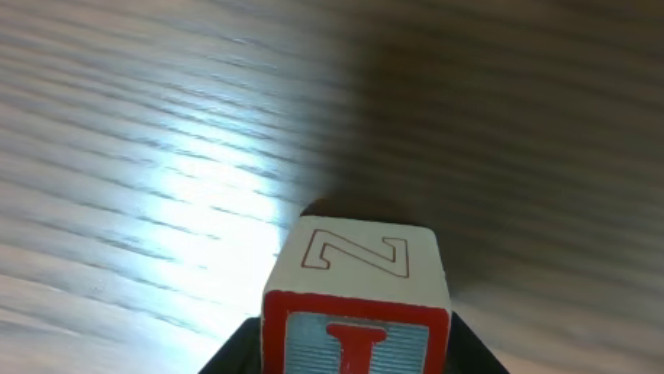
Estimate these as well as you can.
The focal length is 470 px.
how far away is the spot at 366,118 from the camera in this shot
Answer: 9.5 centimeters
camera to the spot at 106,110 distance pls
Answer: 10.0 centimeters
Find the depth of the spot at 297,244.
Answer: 8.9 centimeters
What depth does the camera see the spot at 174,97 at?
Answer: 9.8 centimeters
Depth estimate for the spot at 293,239, please.
Answer: 9.1 centimeters
Estimate how far the spot at 366,118 lies from the spot at 297,244 in the physical scene.
Answer: 2.9 centimeters
